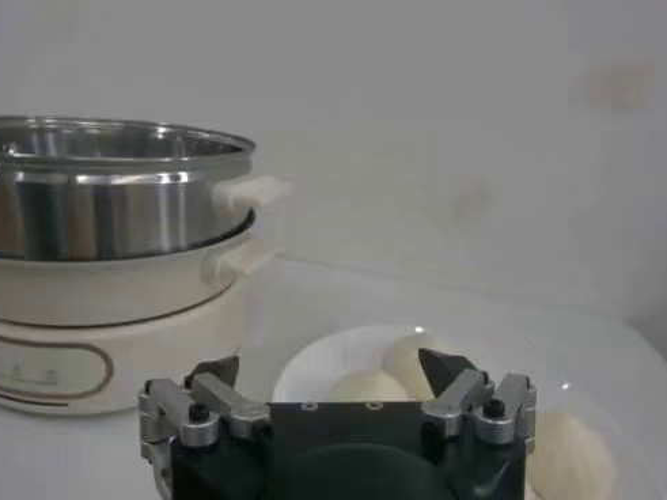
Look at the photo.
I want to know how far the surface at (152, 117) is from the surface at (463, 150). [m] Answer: 0.507 meters
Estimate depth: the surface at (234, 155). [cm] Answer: 37.9 centimeters
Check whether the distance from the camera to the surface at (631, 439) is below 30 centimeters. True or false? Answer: False
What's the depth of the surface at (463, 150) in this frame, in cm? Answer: 65.9 centimeters
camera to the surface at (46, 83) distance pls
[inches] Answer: 30.0 inches
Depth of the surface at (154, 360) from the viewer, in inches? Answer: 14.6 inches
